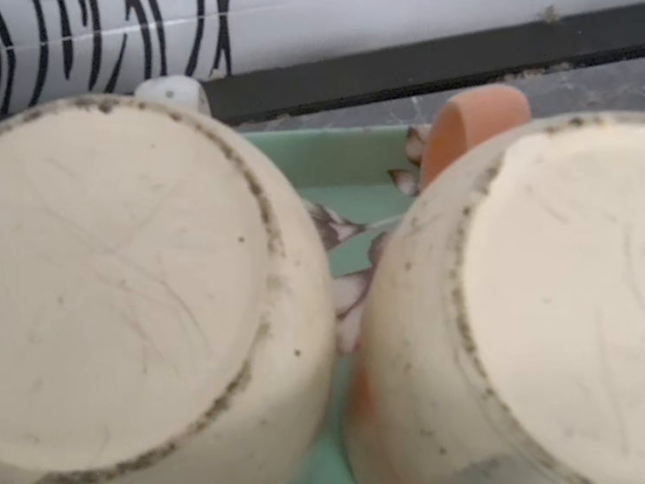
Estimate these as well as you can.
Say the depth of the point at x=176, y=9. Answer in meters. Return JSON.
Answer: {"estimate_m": 0.239}
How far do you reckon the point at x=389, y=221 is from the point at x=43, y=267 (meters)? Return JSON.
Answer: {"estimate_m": 0.132}
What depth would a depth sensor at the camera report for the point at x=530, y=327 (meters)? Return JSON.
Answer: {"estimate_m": 0.097}
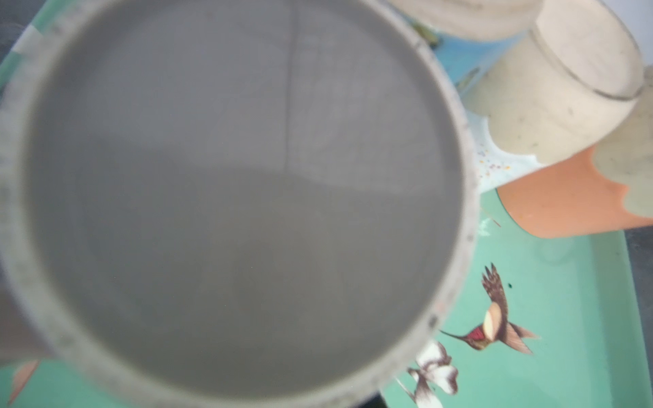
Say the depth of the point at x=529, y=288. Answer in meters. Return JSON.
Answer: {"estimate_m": 0.178}
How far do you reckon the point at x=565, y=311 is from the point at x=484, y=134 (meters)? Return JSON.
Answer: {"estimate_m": 0.168}
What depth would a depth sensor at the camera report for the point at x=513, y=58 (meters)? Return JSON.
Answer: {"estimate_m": 0.101}
